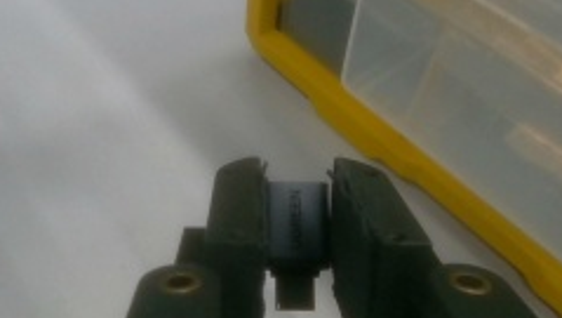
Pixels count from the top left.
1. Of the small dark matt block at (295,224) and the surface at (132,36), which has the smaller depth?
The small dark matt block at (295,224) is in front.
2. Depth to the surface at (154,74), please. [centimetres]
The camera is 35.1 cm from the surface at (154,74).
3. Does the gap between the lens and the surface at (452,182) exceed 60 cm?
no
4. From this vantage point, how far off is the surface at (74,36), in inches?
Maybe 14.4 in.
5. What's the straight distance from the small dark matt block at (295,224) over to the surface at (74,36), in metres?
Somewhere around 0.334 m.
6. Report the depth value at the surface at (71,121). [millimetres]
It's roughly 318 mm from the lens.
